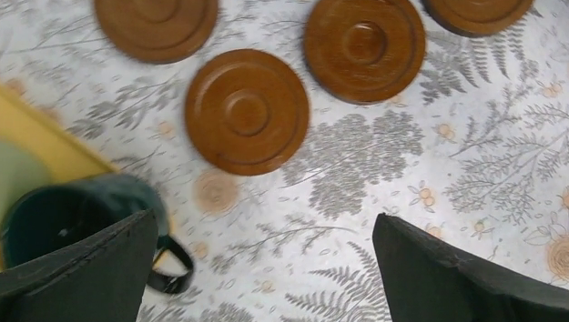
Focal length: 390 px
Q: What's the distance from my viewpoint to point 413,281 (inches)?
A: 4.4 inches
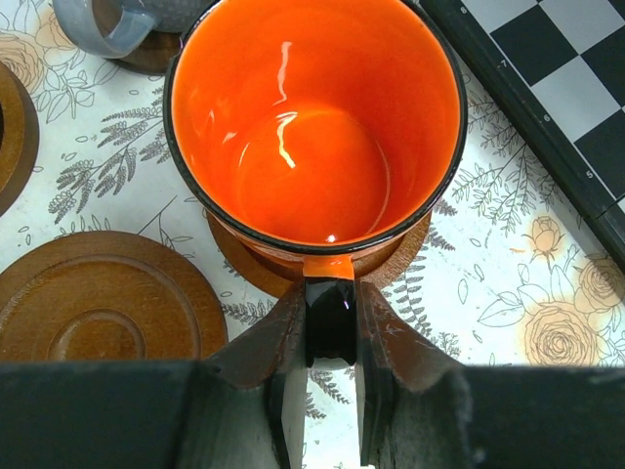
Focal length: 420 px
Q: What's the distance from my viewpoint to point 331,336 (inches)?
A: 4.6 inches
